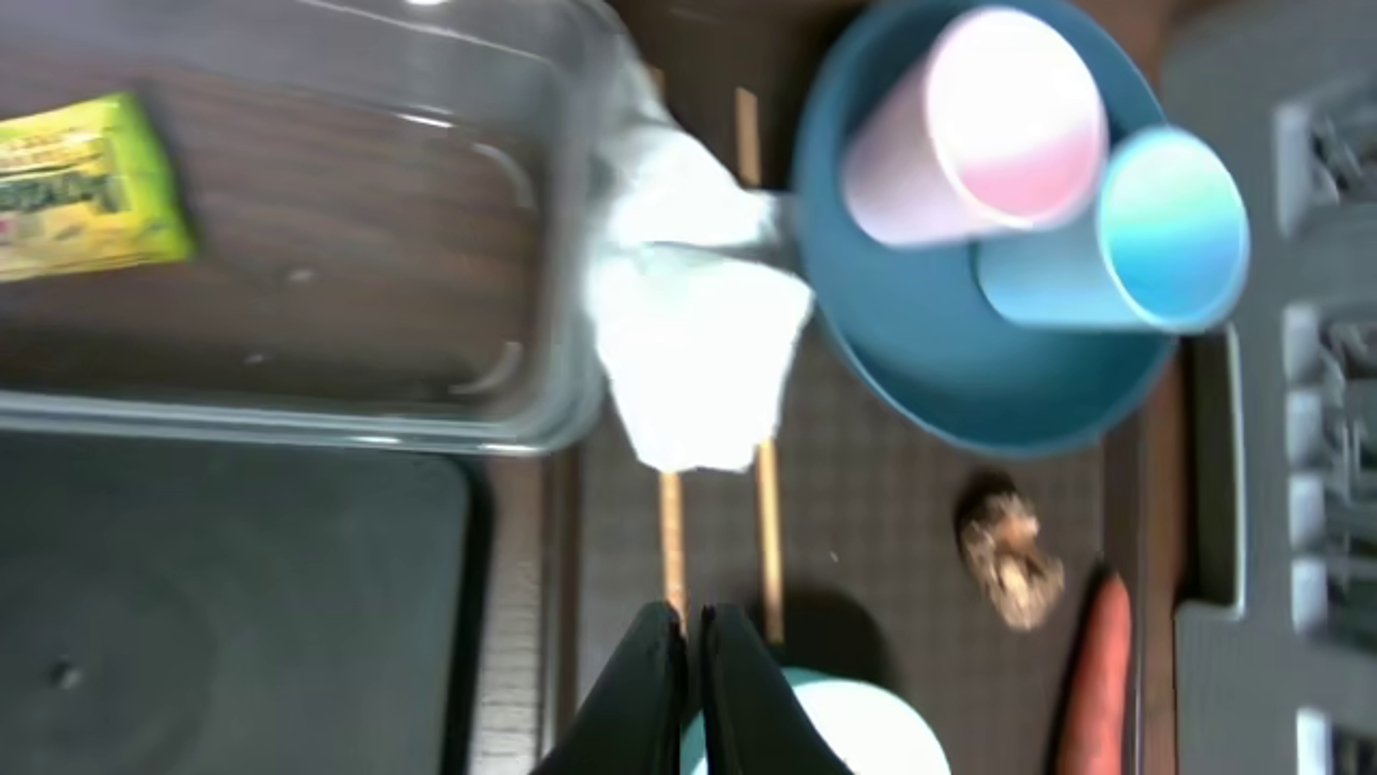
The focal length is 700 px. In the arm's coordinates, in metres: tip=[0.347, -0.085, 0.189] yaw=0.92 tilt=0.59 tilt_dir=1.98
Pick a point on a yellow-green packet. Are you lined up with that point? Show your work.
Yellow-green packet: pixel (89, 184)
Spot straight below the gripper: (539, 493)
Gap right in the image ≈ -0.148 m
Gap up in the image ≈ 0.106 m
Image right, in the arm's axes = (cos(yaw), sin(yaw)) = (cos(0.92), sin(0.92)) = (0.606, 0.796)
Image up, in the arm's axes = (-sin(yaw), cos(yaw)) = (-0.796, 0.606)
Move = gap right * image right + gap up * image up = -0.148 * (0.606, 0.796) + 0.106 * (-0.796, 0.606) = (-0.174, -0.054) m
New position = tip + move = (0.347, -0.085) + (-0.174, -0.054) = (0.173, -0.139) m
Distance to move = sqrt((-0.174)^2 + (-0.054)^2) = 0.182 m
Lined up (within 0.02 m)? 0.182 >= 0.02, so no
